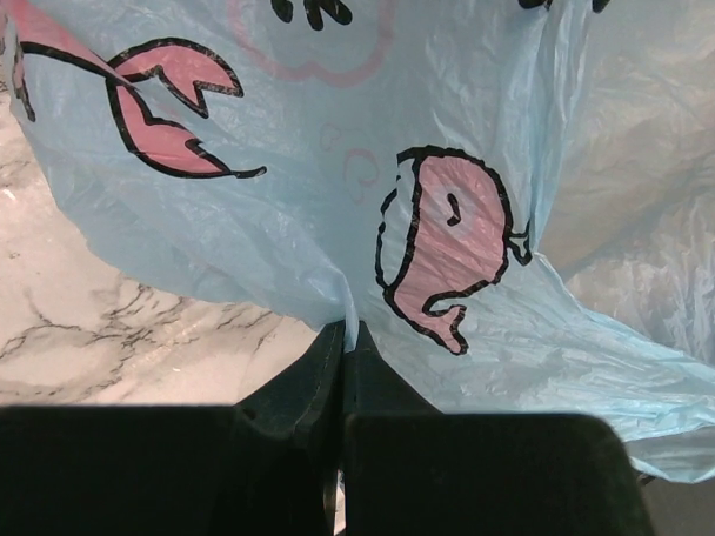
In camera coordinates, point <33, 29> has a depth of 0.159 m.
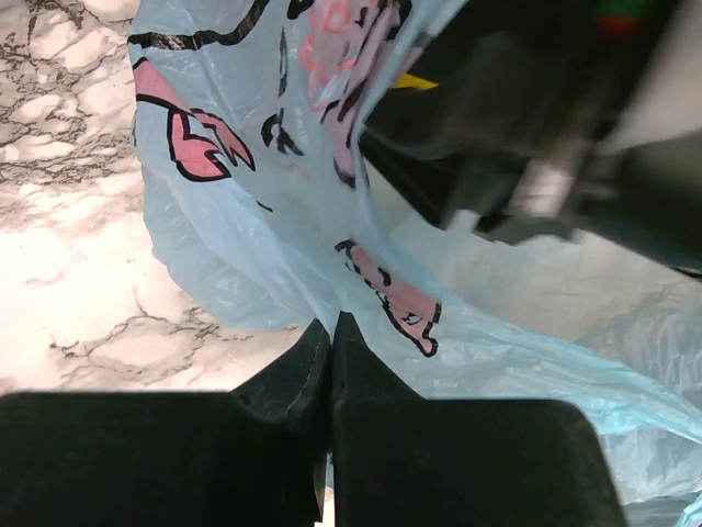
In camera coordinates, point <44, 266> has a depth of 0.241 m.
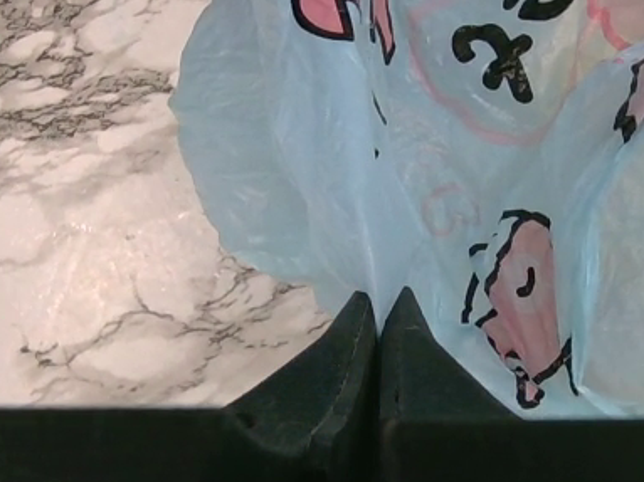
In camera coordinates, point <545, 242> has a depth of 0.268 m.
